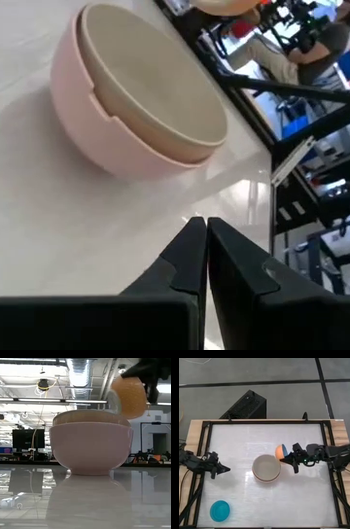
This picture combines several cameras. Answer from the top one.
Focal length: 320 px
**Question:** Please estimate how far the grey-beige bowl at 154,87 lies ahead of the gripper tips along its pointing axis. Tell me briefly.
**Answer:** 28 centimeters or so.

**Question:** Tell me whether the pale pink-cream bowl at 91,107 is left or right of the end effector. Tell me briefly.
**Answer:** Left, no doubt.

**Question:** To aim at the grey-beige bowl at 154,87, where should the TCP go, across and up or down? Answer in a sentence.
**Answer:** Jog 4 centimeters to the left and 3 centimeters up.

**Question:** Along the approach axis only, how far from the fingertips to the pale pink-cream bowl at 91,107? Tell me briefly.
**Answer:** Estimated 14 centimeters.

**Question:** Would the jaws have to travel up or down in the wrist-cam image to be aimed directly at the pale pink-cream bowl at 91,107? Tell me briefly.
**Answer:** Up, in the camera frame.

